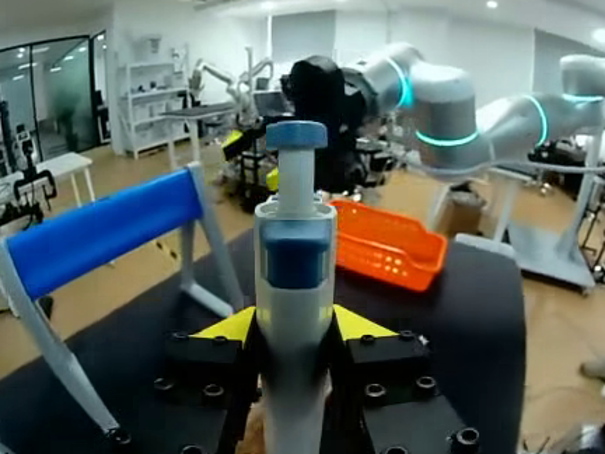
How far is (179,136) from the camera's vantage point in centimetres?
467.2

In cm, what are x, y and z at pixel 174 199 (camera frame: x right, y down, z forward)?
(-16.4, -3.3, 35.6)

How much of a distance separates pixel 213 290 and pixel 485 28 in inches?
212.00

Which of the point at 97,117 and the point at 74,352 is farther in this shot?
the point at 97,117

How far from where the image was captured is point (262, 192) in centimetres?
273.9

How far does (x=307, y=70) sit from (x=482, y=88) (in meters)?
5.098

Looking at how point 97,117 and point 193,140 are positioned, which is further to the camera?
point 97,117

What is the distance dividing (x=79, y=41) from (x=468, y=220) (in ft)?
21.306

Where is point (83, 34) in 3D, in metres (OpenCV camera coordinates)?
(-4.020, -3.413, 3.442)

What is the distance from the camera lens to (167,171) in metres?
3.437

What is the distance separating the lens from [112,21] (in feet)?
9.844

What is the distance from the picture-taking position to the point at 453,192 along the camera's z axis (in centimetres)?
228.0

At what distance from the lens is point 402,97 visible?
0.395 m

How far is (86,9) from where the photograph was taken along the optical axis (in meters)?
2.750

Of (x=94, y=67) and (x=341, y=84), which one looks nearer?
(x=341, y=84)

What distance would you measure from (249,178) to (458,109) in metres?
2.522

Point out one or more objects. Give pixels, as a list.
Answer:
- smooth pale grey plastic pipette (293,310)

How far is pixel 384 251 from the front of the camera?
0.553 metres
